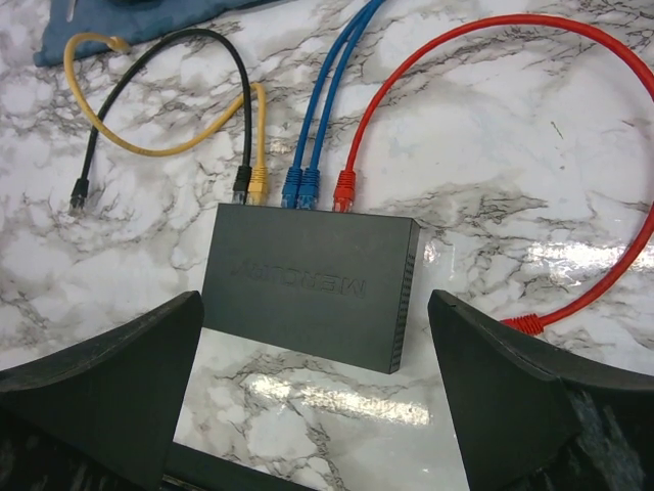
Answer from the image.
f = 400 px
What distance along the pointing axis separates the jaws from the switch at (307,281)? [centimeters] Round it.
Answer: 8 cm
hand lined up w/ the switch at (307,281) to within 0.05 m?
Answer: nope
